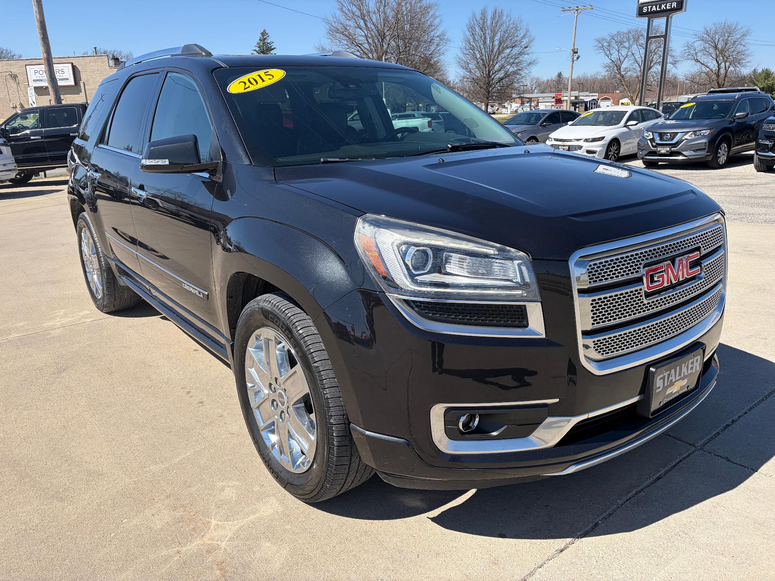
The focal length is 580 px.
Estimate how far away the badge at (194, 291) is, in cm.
256.3
